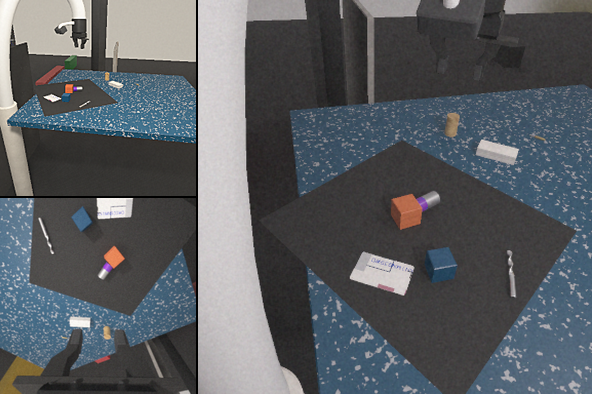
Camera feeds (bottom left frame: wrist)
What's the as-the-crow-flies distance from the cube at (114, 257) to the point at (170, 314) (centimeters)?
36 cm.

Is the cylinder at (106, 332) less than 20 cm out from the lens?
No.

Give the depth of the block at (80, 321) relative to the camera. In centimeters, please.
44 cm.

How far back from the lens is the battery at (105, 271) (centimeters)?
31 cm.

